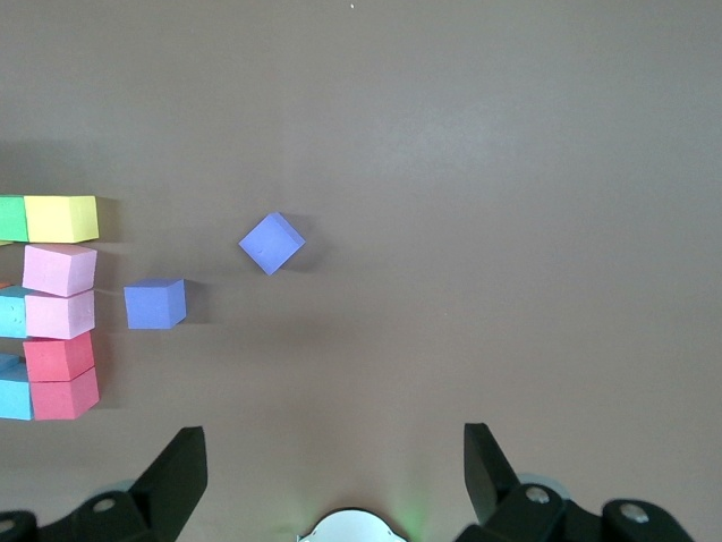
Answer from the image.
50 centimetres — is pixel x=436, y=423 closer than that to the camera? no
Which is nearer to us in this shot, pixel x=278, y=242 or pixel x=365, y=423? pixel x=278, y=242
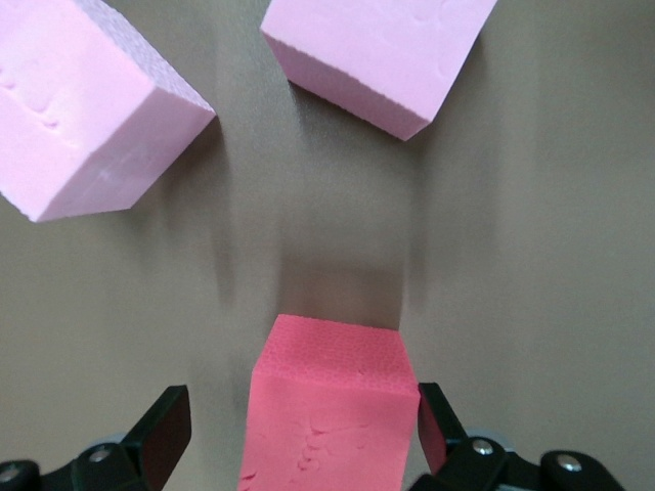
30 centimetres — is pixel x=318, y=274 closer than that to the camera? yes
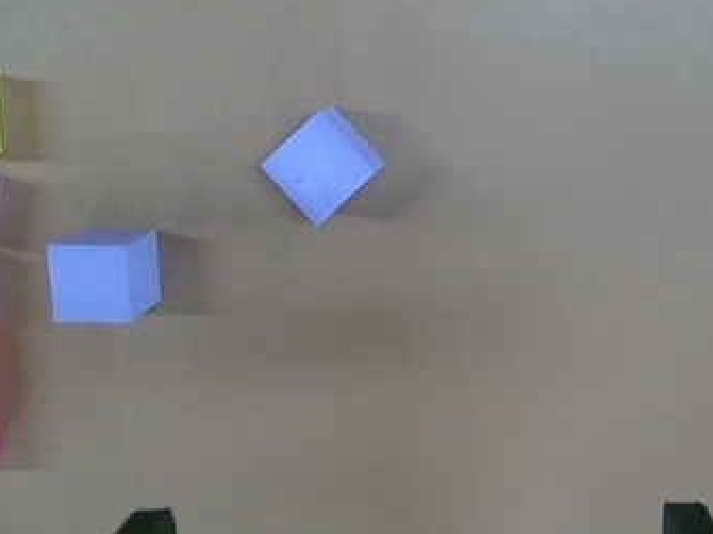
29 centimetres — is pixel x=435, y=122 closer than that to the camera? no
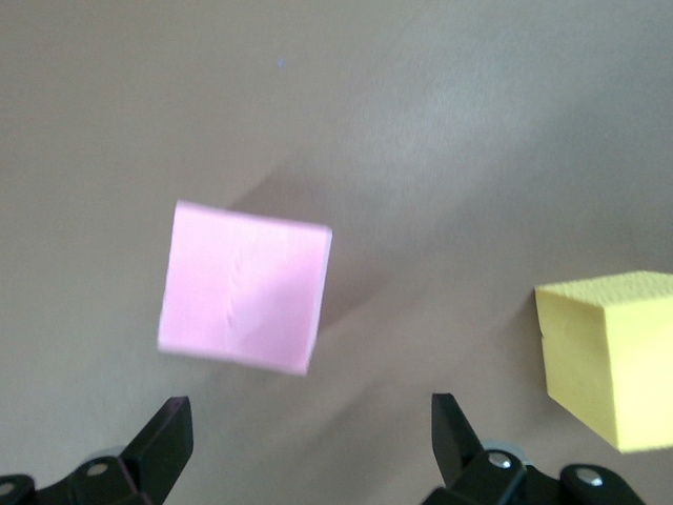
14 centimetres — is pixel x=539, y=166 closer than that to the camera? no
